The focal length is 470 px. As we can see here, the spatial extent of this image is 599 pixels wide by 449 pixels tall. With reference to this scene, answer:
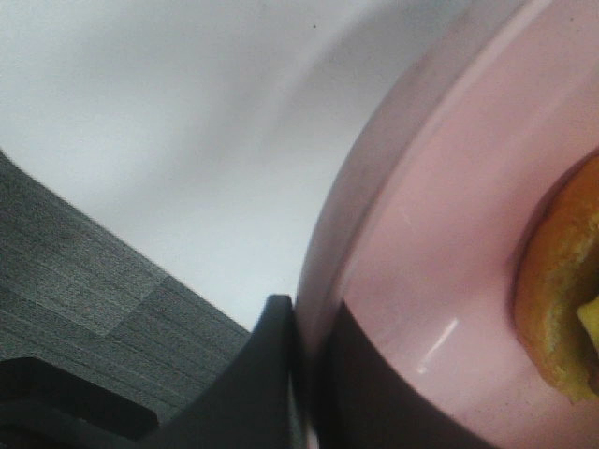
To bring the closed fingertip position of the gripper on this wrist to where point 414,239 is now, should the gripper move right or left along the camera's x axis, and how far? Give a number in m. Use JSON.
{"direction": "right", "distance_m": 0.030}

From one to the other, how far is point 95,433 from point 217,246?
109mm

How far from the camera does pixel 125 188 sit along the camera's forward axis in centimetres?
20.2

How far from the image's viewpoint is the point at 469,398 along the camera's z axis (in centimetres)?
15.6

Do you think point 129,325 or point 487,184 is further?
point 129,325

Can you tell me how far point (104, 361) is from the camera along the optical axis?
1.08m

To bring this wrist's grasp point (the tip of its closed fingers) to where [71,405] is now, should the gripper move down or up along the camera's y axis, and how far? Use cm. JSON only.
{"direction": "down", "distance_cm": 6.4}

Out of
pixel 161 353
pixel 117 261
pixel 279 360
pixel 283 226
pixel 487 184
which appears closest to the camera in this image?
pixel 279 360

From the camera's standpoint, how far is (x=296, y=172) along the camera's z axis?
0.760 feet

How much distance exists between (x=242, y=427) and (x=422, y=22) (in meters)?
0.21

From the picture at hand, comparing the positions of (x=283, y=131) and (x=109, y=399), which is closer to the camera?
(x=283, y=131)

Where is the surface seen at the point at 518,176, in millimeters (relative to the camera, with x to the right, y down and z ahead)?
(62, -9, 133)

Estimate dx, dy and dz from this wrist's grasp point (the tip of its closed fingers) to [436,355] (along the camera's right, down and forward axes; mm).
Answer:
(43, 15, 27)

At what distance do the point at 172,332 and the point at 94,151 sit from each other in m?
0.98

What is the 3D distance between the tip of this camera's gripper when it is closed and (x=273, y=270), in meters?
0.13

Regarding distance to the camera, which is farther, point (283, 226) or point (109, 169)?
point (283, 226)

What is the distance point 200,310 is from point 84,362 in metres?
0.28

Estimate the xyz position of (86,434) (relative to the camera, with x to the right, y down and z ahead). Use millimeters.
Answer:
(-104, 111, 230)

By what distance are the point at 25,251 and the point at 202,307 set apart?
38.3cm

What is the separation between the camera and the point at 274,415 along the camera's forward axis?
0.07m

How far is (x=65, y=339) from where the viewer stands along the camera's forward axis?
1.03m

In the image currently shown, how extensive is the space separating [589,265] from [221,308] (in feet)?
0.57

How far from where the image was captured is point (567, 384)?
0.15 metres

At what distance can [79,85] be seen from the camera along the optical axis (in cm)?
17.9

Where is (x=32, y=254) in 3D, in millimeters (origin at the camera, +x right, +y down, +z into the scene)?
(-521, 94, 921)

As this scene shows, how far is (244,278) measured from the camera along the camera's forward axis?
246 mm

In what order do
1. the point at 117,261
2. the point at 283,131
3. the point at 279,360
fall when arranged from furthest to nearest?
1. the point at 117,261
2. the point at 283,131
3. the point at 279,360
